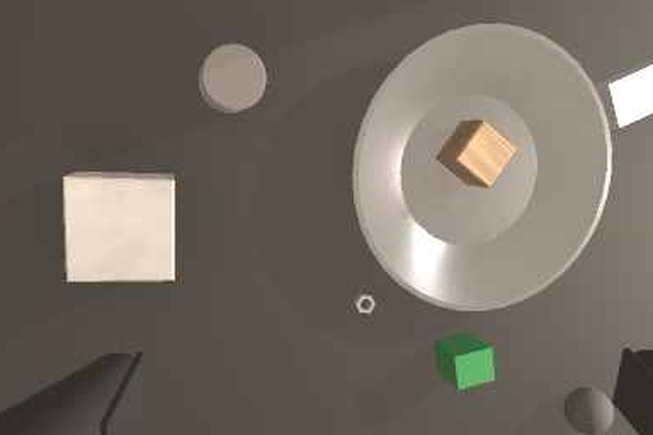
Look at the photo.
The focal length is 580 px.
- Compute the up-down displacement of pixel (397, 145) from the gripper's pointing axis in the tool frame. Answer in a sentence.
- Go 1.6cm up.
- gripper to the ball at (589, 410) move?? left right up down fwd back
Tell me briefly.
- 14.9cm right, 13.9cm down and 17.6cm forward, relative to the hand.
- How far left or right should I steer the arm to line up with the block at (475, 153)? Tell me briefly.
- Around 6.8cm right.
